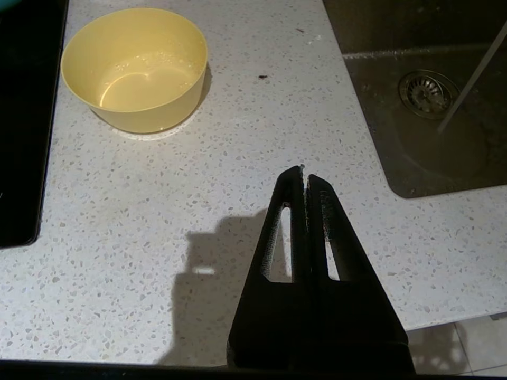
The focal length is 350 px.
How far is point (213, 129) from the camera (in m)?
0.325
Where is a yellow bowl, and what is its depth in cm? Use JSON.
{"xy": [135, 68], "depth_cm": 34.8}
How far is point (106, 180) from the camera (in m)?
0.297
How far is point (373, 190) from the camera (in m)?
0.308
